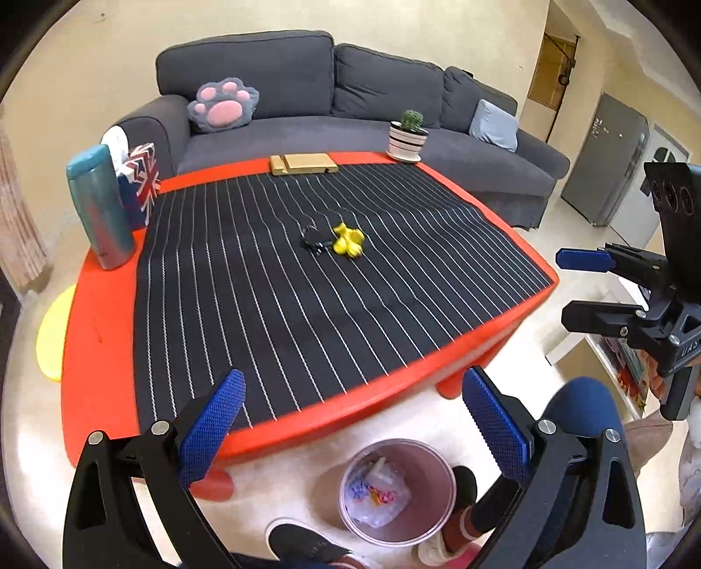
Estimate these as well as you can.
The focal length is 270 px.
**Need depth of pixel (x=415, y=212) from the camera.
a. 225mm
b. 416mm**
b

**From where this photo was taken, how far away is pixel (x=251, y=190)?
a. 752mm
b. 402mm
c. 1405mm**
b

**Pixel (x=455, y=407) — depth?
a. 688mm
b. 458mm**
a

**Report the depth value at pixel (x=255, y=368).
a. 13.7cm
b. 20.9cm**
b

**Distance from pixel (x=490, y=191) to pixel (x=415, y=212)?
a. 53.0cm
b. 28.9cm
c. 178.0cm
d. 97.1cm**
d

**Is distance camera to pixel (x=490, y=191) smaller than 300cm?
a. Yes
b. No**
a

